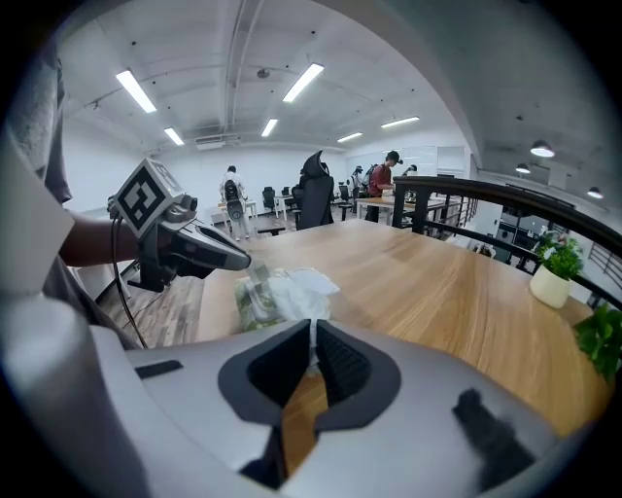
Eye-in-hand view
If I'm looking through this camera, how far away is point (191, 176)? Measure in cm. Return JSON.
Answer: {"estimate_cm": 363.1}
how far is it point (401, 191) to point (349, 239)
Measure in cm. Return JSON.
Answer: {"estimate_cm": 54.1}
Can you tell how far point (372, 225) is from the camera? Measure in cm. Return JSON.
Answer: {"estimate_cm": 73.1}
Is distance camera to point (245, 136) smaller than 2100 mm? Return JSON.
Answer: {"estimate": false}
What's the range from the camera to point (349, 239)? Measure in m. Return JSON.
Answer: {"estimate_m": 0.555}
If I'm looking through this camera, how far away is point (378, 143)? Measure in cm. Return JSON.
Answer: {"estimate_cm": 447.9}
